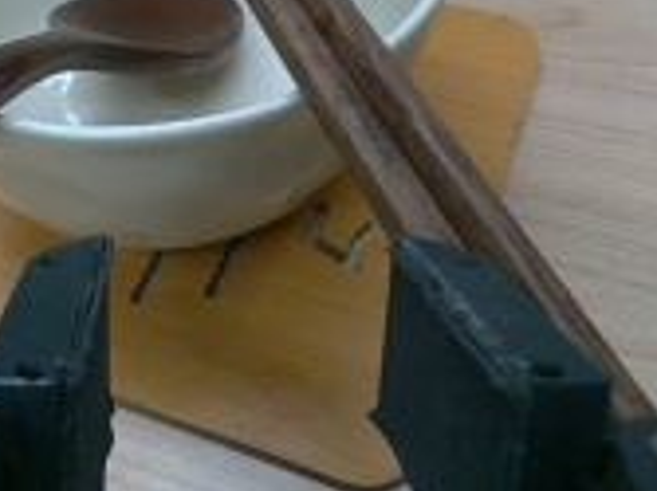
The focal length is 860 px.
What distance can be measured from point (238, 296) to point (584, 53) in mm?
119

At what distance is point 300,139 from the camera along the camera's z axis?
14.4cm

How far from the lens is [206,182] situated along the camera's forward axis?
0.470 ft

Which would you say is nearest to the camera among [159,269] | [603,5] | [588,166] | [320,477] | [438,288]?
[438,288]

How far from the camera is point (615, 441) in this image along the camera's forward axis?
0.245ft

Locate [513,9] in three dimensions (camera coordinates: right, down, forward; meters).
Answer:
(0.050, -0.066, 0.251)

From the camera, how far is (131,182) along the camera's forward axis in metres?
0.139

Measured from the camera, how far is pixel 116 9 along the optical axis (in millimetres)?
193

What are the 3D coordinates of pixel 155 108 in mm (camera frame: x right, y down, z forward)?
(-45, -35, 217)

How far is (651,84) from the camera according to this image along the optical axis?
236mm

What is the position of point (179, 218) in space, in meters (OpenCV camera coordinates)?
(-0.027, -0.005, 0.153)

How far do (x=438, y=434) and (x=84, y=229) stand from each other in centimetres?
9.6

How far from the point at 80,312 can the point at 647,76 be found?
0.194m

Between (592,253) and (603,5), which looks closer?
(592,253)

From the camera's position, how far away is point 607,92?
234mm

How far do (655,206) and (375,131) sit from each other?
11.7 centimetres

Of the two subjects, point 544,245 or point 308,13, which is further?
point 544,245

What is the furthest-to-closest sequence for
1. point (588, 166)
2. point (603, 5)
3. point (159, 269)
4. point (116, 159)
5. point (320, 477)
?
point (603, 5), point (588, 166), point (159, 269), point (320, 477), point (116, 159)

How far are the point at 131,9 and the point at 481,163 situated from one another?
0.091m

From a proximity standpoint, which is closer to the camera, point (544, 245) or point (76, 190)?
point (76, 190)

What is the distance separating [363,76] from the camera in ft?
0.435

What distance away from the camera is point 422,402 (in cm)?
9.2
